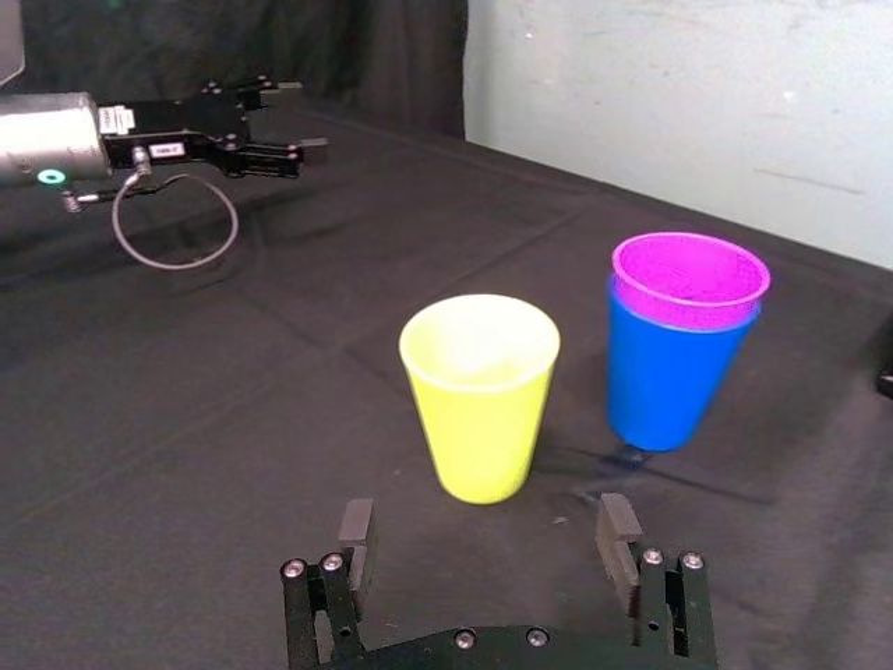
is the yellow-green cup at (479, 397) over 30 millimeters wide
A. No
B. Yes
-> B
From this vantage point, how far off is the purple cup at (692, 277)?
A. 269 millimeters
B. 125 millimeters
C. 579 millimeters
D. 1246 millimeters
-> A
the depth at the blue cup at (669, 381)?
A. 373 millimeters
B. 242 millimeters
C. 576 millimeters
D. 157 millimeters
-> B
Roughly how long would you say the yellow-green cup at (479, 397) is?
A. 194 millimeters
B. 395 millimeters
C. 806 millimeters
D. 95 millimeters
-> D
